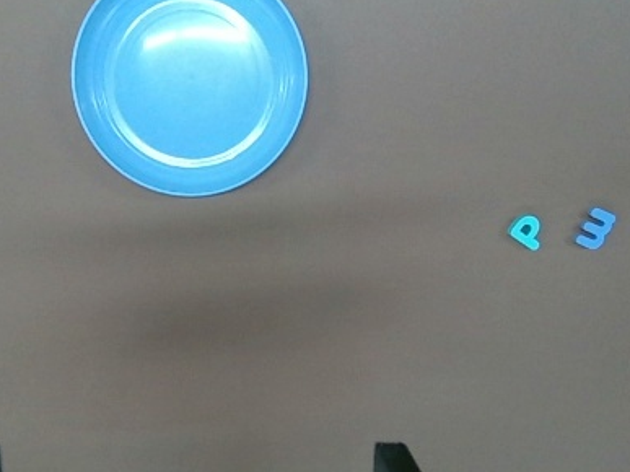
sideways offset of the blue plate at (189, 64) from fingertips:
Left by 2.5 cm
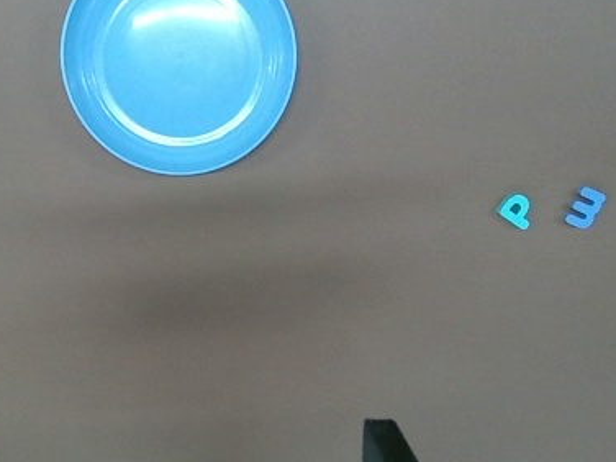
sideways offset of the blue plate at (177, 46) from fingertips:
Left by 2.5 cm
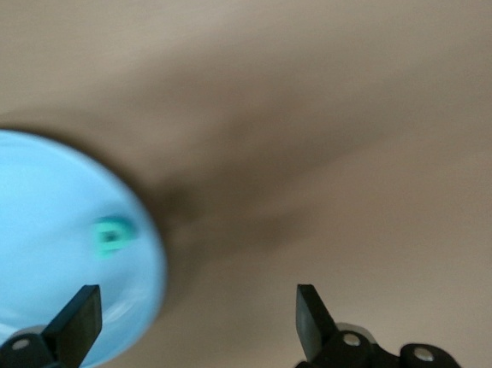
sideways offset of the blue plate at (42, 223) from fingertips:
Left by 11.6 cm
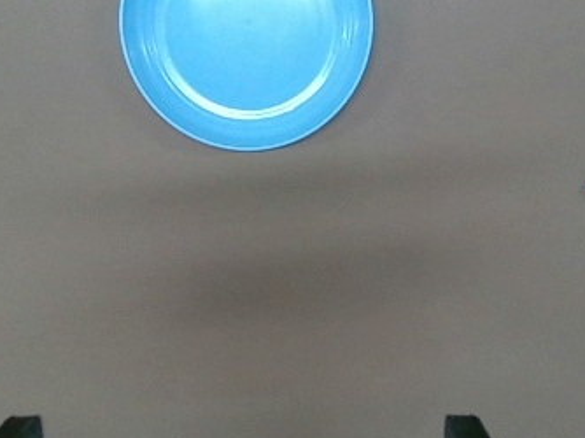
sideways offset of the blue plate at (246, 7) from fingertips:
Left by 2.5 cm
